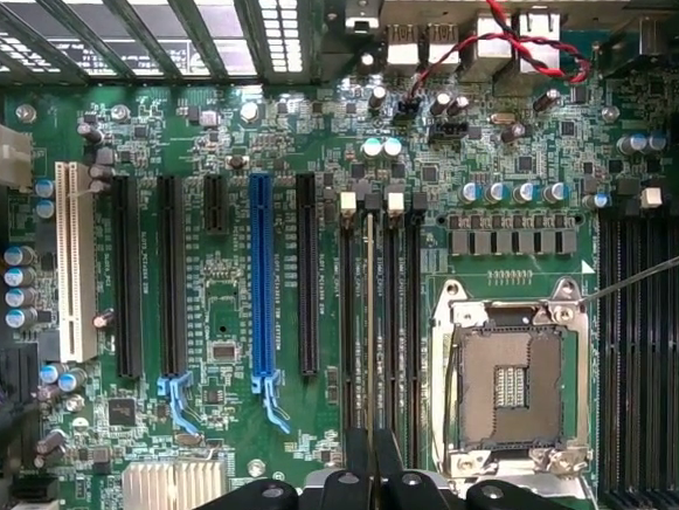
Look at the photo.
[request] what depth is point (117, 400) at
I need it in cm.
[reply] roughly 20.9 cm
[request] what depth is point (85, 409) at
I need it in cm.
[reply] roughly 20.9 cm
[request] what depth is point (192, 42) at
I need it in cm.
[reply] roughly 17.5 cm
[request] what depth is the ram at pixel (368, 316) at
I need it in cm.
[reply] roughly 21.2 cm
[request] what depth is point (264, 143) at
I need it in cm.
[reply] roughly 21.5 cm
